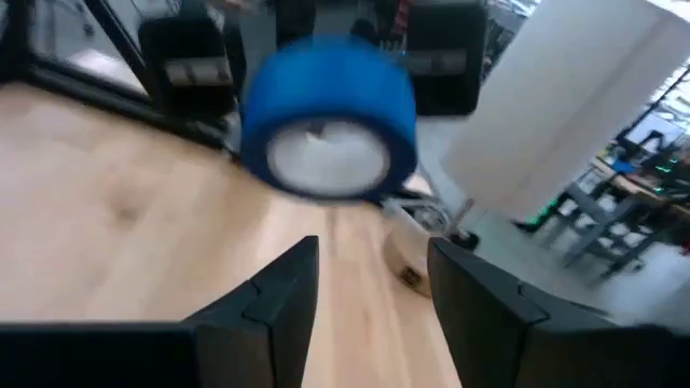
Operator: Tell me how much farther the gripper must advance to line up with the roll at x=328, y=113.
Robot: roughly 0.015 m
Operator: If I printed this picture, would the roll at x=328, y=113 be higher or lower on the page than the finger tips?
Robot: higher
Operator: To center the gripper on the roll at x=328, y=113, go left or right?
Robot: left
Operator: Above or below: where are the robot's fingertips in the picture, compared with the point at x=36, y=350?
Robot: above
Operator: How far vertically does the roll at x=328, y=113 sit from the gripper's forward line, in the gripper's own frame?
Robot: up: 0.041 m
